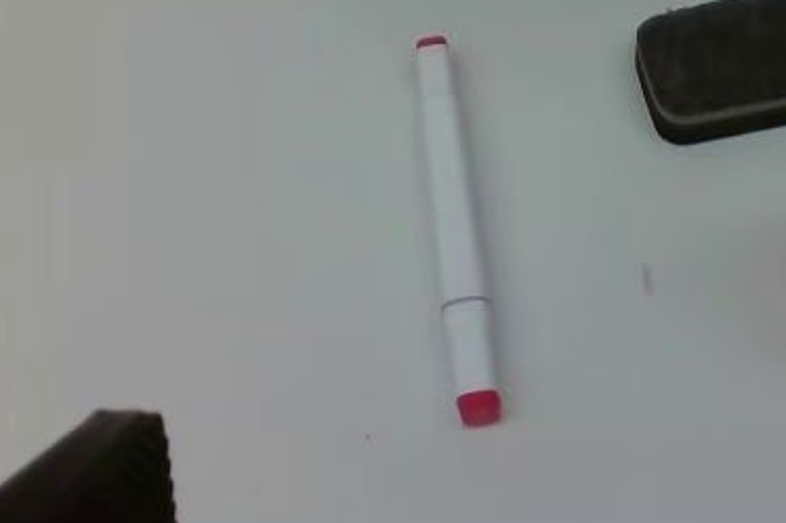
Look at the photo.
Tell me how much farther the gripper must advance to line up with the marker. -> 265 mm.
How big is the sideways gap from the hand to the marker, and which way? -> Left by 29 mm.
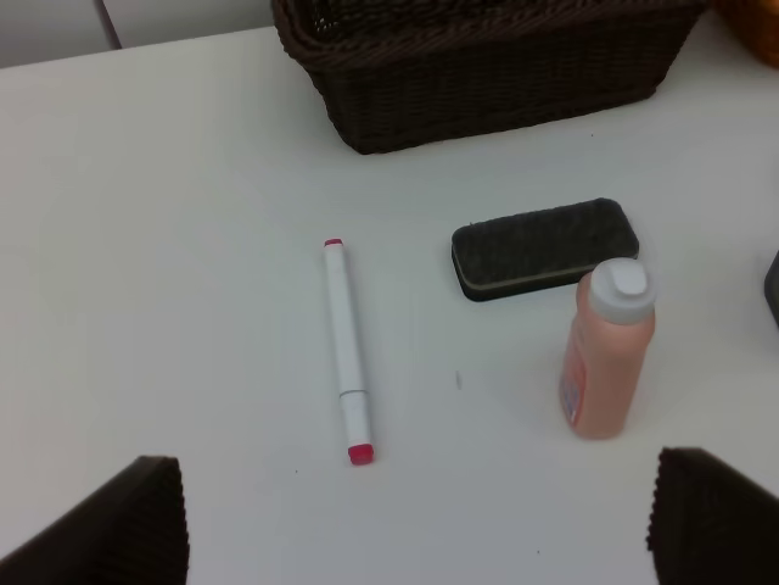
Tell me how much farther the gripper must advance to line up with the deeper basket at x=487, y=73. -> 407 mm.
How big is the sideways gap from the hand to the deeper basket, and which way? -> Right by 60 mm.
